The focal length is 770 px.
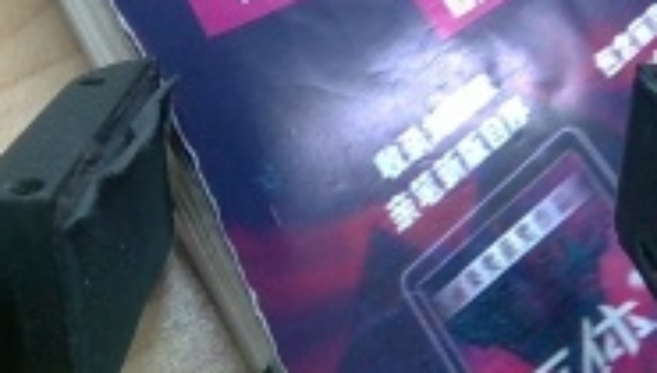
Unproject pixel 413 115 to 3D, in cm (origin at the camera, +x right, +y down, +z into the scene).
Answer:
(1.3, -1.1, 11.9)

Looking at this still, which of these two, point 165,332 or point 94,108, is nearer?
point 94,108

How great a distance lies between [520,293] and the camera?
0.11 m

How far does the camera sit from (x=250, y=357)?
0.11 metres

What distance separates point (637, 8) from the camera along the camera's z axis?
0.450ft

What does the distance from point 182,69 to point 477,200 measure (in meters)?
0.05

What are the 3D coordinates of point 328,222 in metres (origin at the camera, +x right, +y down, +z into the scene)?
(0.000, 0.005, 0.110)

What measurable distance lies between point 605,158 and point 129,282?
78 mm

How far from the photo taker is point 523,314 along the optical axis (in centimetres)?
11.1

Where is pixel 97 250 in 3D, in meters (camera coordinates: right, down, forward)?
(-0.022, 0.006, 0.076)

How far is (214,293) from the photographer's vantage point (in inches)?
4.37

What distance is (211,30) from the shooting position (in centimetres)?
11.7

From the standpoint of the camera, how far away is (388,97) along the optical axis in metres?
0.12

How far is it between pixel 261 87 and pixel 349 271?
31 mm

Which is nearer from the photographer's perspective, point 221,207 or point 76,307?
point 76,307

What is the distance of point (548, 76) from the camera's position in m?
0.13

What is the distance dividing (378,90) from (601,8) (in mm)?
47

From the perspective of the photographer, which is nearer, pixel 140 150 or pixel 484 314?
pixel 140 150

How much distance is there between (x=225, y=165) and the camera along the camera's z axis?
11.0 centimetres

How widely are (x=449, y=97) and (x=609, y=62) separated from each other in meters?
0.03

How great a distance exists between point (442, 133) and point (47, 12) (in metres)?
0.07
